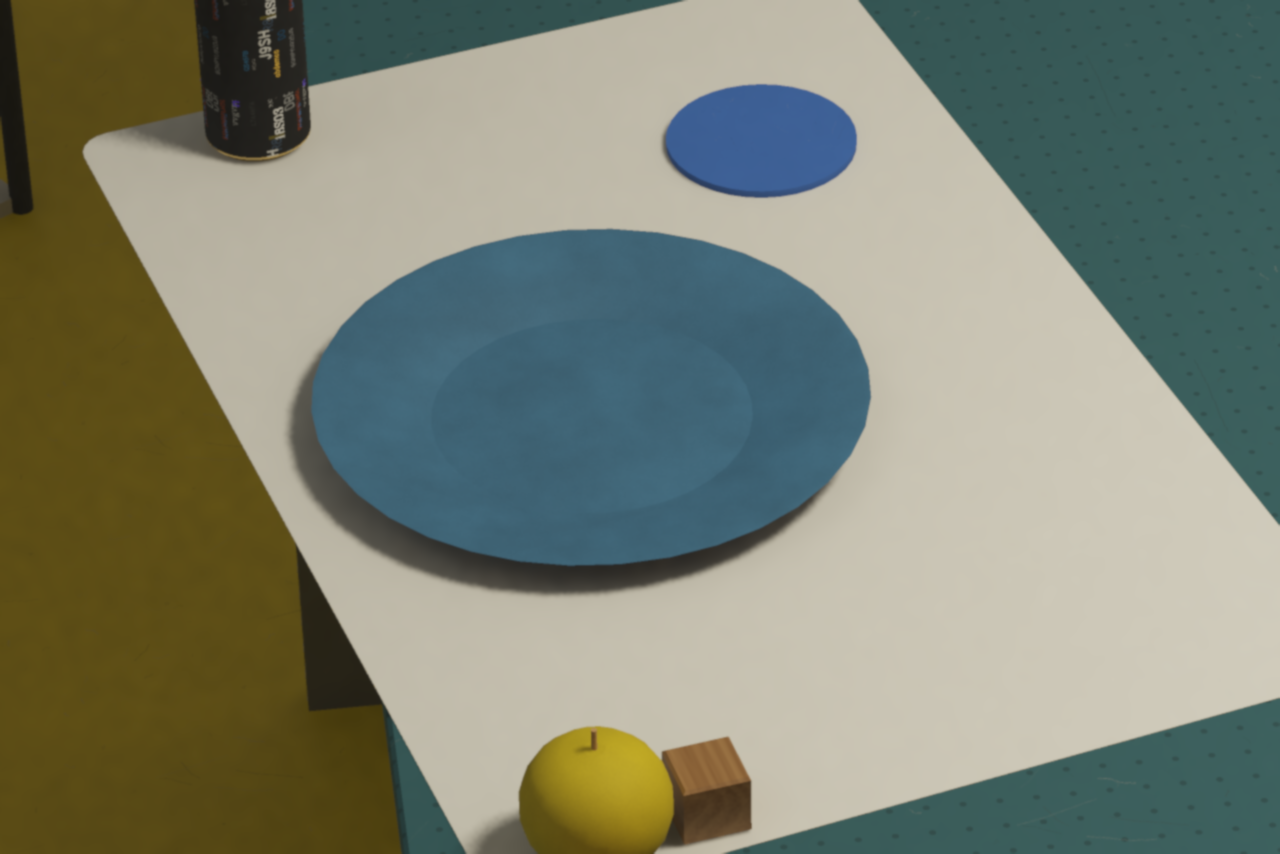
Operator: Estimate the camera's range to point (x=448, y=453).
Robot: 2.34 meters
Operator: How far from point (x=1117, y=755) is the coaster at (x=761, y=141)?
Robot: 0.48 meters
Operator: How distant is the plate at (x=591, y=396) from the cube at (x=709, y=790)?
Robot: 0.31 meters
